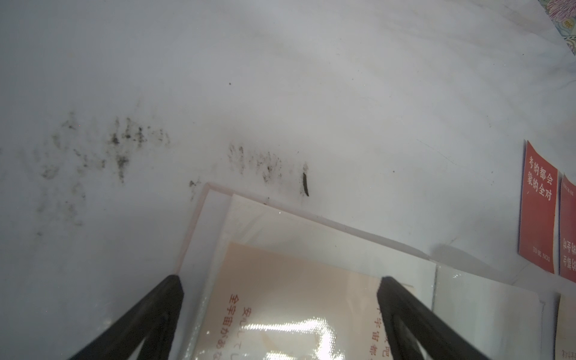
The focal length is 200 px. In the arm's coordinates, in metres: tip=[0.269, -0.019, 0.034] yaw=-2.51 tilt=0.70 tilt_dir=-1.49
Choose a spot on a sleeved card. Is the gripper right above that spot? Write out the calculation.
Sleeved card: at (296, 296)
Where the gripper would land: (269, 273)
Gap right in the image ≈ 0.017 m
Gap up in the image ≈ -0.015 m
Image right, in the arm's axes = (cos(yaw), sin(yaw)) = (cos(-2.51), sin(-2.51)) = (-0.807, -0.590)
Image up, in the arm's axes = (-sin(yaw), cos(yaw)) = (0.590, -0.807)
Move = gap right * image right + gap up * image up = 0.017 * (-0.807, -0.590) + (-0.015) * (0.590, -0.807) = (-0.023, 0.002) m
New position = tip + move = (0.269, -0.019) + (-0.023, 0.002) = (0.246, -0.017) m
Distance to move = sqrt((-0.023)^2 + 0.002^2) = 0.023 m
Lined up (within 0.02 m)? 0.023 >= 0.02, so no
